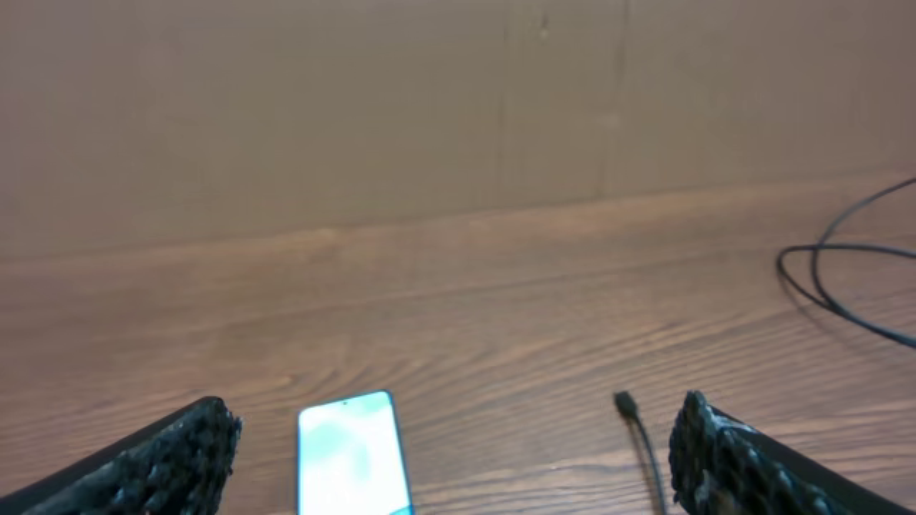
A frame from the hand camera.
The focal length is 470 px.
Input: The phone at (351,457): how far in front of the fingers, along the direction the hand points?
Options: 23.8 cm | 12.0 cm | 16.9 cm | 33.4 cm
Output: 16.9 cm
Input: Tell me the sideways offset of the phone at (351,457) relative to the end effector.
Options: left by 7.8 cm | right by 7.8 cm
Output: left by 7.8 cm
